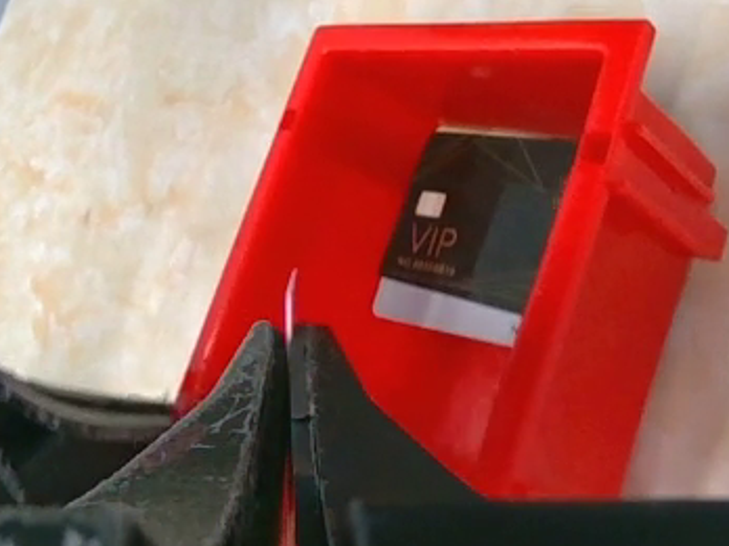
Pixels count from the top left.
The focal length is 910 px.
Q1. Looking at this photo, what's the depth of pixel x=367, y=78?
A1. About 296 millimetres.

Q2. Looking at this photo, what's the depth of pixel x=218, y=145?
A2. About 435 millimetres.

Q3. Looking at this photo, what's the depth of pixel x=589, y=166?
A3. About 219 millimetres.

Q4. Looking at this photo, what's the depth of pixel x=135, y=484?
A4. About 83 millimetres.

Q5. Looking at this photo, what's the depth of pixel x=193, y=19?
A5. About 477 millimetres.

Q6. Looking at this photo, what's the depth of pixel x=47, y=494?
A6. About 224 millimetres.

